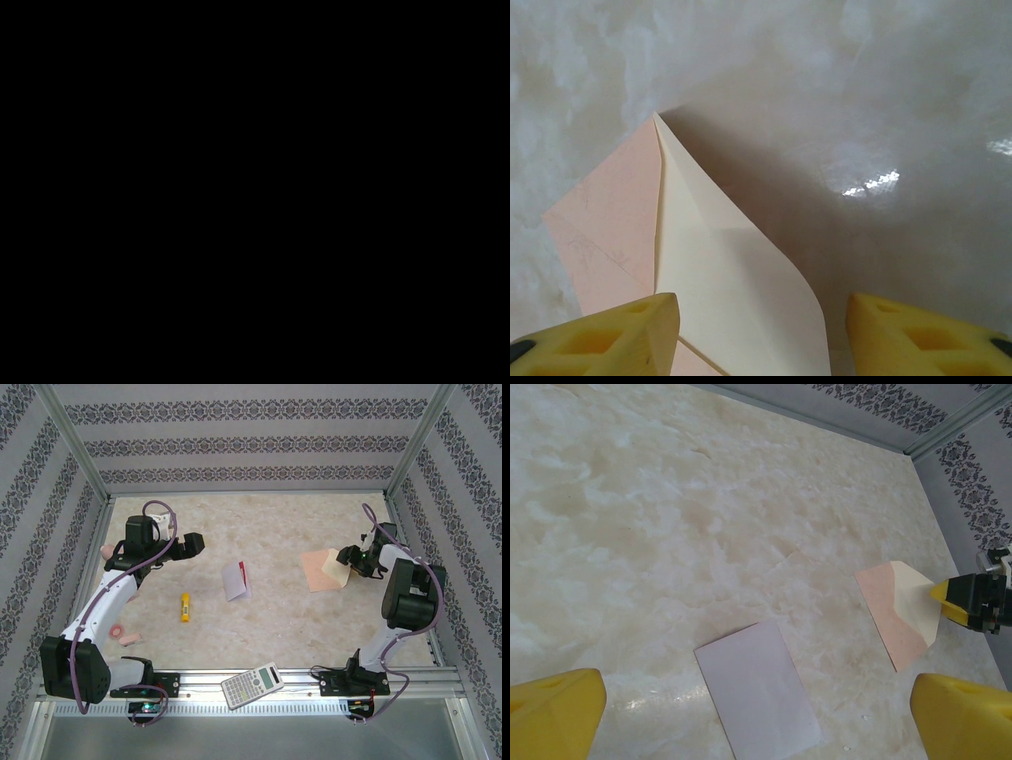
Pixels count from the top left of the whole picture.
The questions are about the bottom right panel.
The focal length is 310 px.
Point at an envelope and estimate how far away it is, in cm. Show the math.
Pixel: (893, 620)
Edges: (887, 563), (924, 650)
Apparent size = sqrt((924 - 887)^2 + (650 - 563)^2) = 95 px
Actual size: about 15.9 cm
Depth = focal length * actual size / apparent size = 310 * 15.9 / 95 = 51.9 cm
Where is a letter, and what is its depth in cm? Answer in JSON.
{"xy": [756, 698], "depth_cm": 32.0}
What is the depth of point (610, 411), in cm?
34.5
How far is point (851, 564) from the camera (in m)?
0.49
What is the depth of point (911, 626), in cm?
51.7
